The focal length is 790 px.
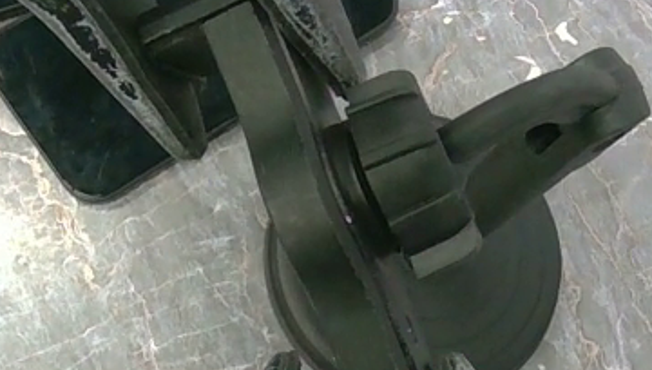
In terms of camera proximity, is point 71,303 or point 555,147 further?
point 71,303

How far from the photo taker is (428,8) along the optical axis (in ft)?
1.093

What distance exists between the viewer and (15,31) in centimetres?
29.3

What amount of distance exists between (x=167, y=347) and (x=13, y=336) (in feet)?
0.170

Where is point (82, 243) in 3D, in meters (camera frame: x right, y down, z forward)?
(-0.086, 0.022, 0.285)

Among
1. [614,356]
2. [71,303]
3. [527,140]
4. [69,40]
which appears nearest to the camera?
[69,40]

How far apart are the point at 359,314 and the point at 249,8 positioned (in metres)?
0.050

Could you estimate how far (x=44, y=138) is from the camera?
286mm

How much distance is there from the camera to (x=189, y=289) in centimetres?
28.5

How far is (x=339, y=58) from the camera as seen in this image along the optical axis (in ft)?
0.431

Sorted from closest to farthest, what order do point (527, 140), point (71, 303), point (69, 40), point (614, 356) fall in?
point (69, 40)
point (527, 140)
point (71, 303)
point (614, 356)

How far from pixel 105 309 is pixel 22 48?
3.81 inches

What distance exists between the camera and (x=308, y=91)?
12.7 centimetres

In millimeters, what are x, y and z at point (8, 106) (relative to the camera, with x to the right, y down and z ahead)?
(-111, -27, 288)

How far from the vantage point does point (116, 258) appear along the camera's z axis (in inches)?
11.23

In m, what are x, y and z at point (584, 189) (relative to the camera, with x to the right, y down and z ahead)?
(0.107, 0.002, 0.318)

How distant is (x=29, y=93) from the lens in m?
0.288

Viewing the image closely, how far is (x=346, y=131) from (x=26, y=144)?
20.1 centimetres

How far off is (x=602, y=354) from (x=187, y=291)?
163mm

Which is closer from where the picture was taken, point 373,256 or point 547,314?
point 373,256

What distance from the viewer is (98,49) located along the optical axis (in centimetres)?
12.2

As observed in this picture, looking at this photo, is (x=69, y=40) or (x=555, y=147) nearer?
(x=69, y=40)

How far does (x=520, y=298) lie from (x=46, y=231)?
0.174 meters
